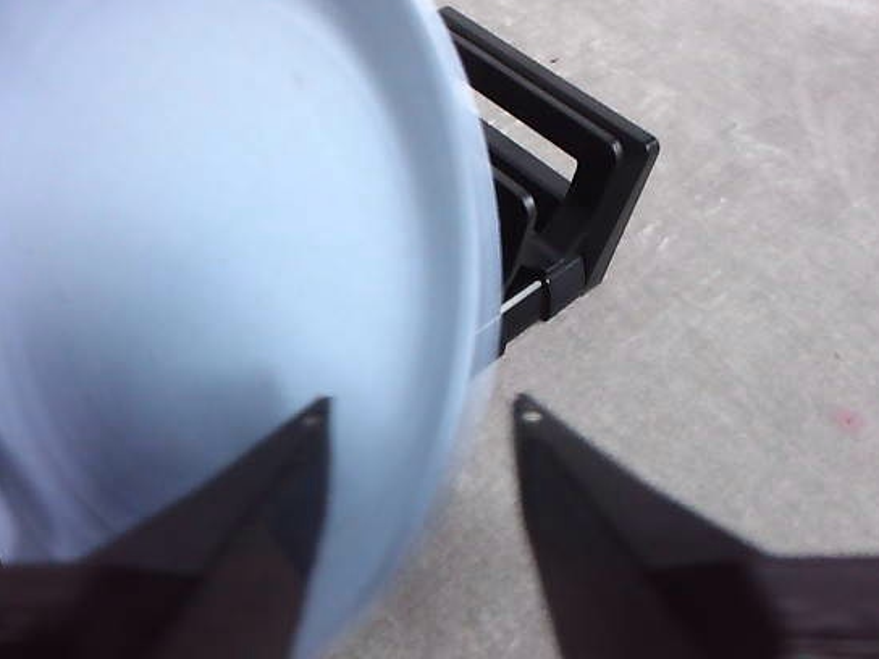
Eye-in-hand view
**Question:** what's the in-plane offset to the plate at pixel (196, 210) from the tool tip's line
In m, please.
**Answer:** left 0.053 m, up 0.025 m

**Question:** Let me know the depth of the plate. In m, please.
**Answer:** 0.172 m

